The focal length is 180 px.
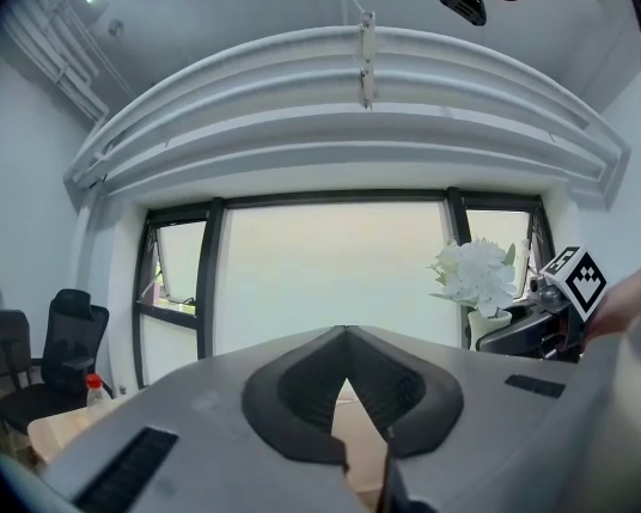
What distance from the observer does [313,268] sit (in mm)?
1102

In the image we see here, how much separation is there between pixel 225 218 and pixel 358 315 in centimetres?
112.3

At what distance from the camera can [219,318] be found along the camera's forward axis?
1.145m

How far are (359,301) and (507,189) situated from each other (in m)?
1.331

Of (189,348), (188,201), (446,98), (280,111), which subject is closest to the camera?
(446,98)

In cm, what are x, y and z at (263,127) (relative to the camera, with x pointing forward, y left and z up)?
(84.3, 33.1, 70.1)

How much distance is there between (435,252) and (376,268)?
1.311 ft

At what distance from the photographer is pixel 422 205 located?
1.053 meters

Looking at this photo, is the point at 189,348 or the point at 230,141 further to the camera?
the point at 189,348

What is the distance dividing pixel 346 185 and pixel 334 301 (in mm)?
700

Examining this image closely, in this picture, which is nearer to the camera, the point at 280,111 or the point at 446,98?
the point at 446,98

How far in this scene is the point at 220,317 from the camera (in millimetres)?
1146

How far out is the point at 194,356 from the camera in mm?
1086

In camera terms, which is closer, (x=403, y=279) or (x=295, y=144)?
(x=295, y=144)

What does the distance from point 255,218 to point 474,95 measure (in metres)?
1.453

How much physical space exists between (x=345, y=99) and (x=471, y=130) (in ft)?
2.506

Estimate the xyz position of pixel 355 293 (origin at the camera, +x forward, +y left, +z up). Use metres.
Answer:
(1.039, -0.203, -0.219)

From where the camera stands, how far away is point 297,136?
88.8 centimetres

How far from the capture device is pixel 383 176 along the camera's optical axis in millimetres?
907

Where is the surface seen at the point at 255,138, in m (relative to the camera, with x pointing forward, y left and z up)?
(0.913, 0.398, 0.681)

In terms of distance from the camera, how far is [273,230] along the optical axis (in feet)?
3.890

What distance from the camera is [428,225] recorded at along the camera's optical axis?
3.373 ft

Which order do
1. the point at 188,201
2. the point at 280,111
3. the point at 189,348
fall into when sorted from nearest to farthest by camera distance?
the point at 280,111
the point at 189,348
the point at 188,201
